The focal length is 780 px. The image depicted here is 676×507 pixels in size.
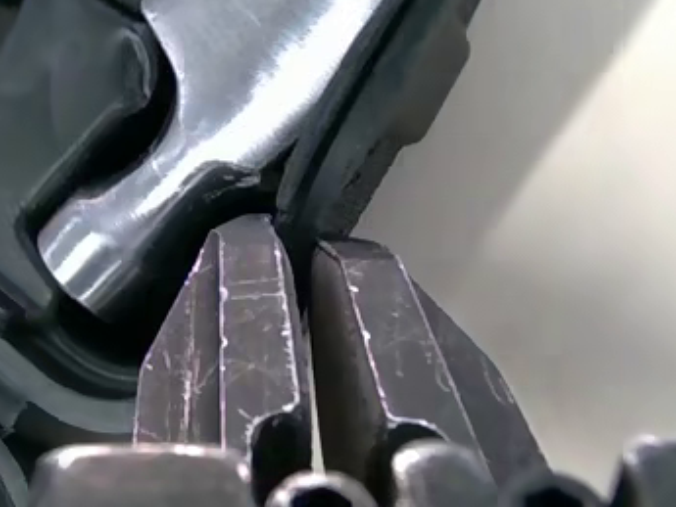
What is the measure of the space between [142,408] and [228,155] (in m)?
0.046

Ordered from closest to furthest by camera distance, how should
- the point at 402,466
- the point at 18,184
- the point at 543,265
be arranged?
the point at 402,466, the point at 18,184, the point at 543,265

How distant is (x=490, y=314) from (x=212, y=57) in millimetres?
62

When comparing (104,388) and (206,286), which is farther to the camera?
(104,388)

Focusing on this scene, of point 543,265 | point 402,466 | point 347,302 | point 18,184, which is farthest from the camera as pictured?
point 543,265

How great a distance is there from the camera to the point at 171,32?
0.347 feet

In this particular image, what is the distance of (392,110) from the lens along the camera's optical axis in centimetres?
9.3

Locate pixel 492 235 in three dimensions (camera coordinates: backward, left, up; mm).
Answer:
(-130, -25, 3)

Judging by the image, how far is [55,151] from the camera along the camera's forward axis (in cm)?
10.0

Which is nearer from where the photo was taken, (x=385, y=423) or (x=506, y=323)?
(x=385, y=423)

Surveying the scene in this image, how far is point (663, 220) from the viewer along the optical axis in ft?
0.403

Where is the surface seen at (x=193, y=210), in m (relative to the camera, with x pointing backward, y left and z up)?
(-0.104, 0.020, 0.006)

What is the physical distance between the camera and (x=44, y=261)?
10.1 centimetres

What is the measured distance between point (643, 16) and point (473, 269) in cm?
4.7

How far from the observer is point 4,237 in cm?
10.6

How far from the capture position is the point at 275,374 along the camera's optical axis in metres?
0.067

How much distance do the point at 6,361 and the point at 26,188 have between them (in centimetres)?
2.6

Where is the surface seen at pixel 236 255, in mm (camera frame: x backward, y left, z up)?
(-88, 12, 0)

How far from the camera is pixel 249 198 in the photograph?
0.335ft

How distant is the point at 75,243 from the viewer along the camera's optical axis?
3.91 inches

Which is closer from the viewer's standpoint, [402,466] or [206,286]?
[402,466]

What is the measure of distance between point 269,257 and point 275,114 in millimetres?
24
